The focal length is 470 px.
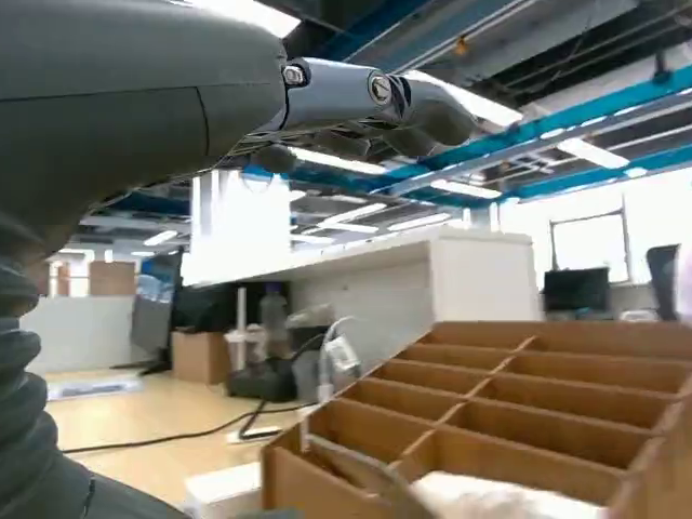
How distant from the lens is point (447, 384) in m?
0.306

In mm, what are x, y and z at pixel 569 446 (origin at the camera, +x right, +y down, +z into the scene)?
(105, 88, 213)

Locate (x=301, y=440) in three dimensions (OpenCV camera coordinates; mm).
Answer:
(-30, 123, 314)

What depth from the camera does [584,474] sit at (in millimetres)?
180

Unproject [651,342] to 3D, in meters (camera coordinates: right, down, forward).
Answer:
(0.170, 0.046, 0.252)

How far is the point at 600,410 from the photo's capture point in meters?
0.227

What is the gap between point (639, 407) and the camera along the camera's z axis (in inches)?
8.33

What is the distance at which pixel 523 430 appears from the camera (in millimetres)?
233

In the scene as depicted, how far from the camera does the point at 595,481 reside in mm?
176

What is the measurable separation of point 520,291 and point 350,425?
15.63 inches

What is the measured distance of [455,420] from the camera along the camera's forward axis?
0.257 meters

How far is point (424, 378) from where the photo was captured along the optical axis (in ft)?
1.063

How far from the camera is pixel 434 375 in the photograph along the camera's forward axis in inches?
12.42

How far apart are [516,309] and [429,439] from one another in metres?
0.418
